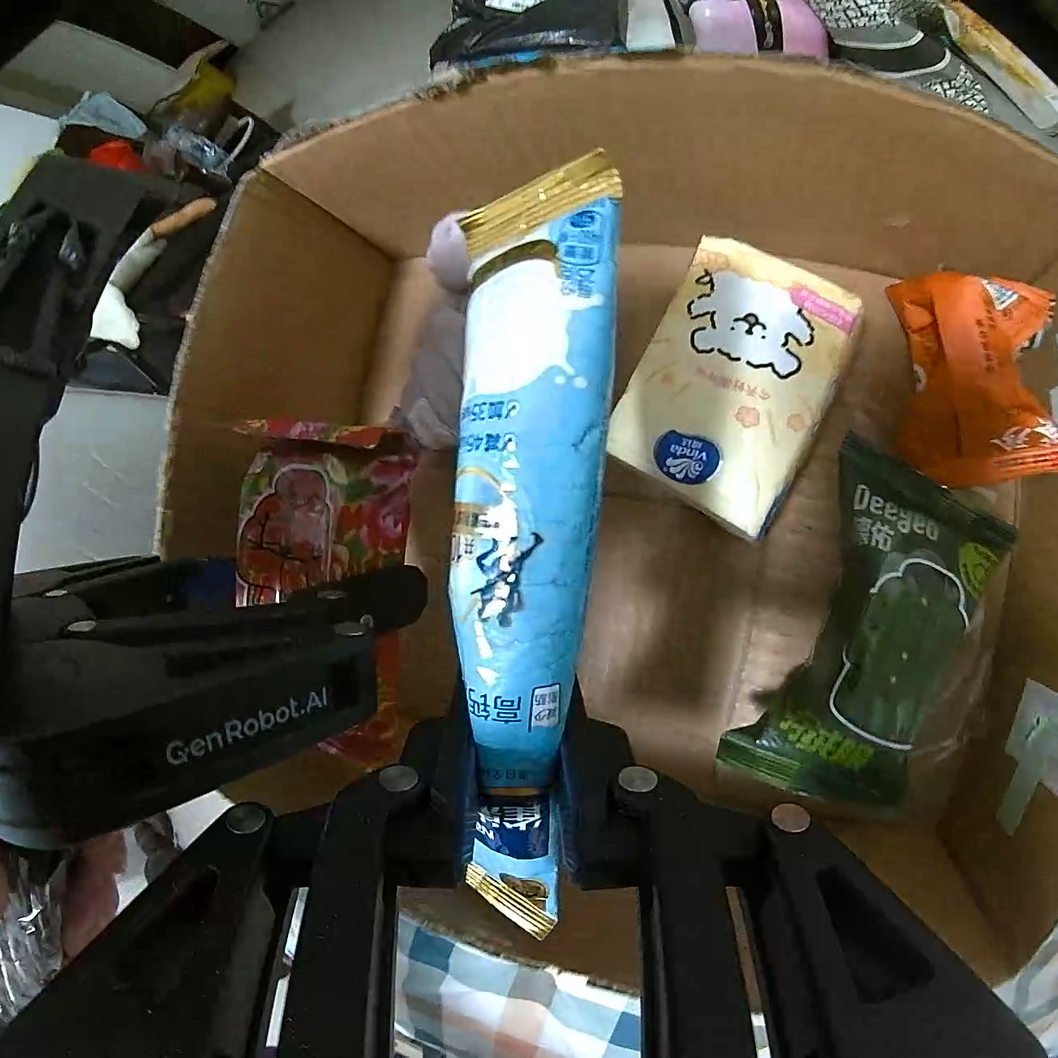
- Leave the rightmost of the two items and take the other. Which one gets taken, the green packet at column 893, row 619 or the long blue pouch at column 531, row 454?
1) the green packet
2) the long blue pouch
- 2)
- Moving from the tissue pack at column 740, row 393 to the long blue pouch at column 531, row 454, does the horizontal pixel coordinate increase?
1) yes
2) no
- 2)
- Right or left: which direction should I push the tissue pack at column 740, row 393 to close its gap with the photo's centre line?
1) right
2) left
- 2)
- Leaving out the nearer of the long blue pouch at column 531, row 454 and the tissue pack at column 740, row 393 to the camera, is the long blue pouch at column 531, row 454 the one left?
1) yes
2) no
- 2)
